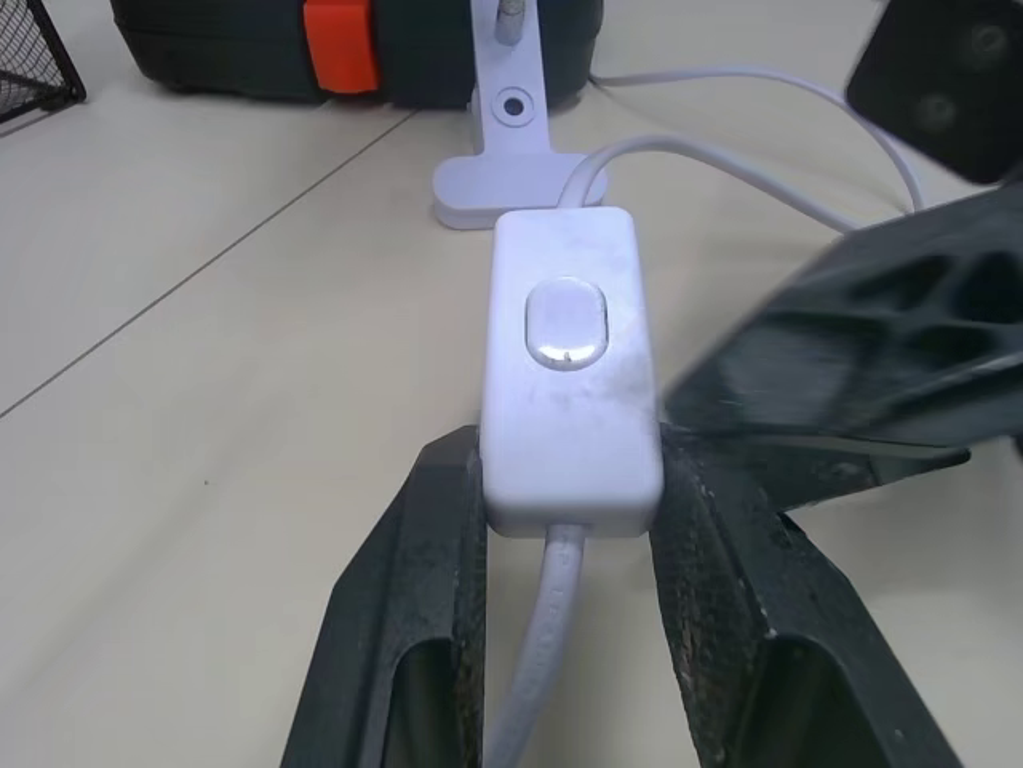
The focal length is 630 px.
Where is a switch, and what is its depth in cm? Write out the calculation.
Position in the image: (568, 360)
Edges: (525, 324), (606, 324)
Size in pixels = 606 - 525 = 81 px
True size ≈ 1.2 cm
Depth = focal length × true size / size in pixels = 630 × 1.2 / 81 = 9.3 cm
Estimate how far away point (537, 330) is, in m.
0.09
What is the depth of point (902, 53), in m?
0.12
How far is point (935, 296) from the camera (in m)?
0.08
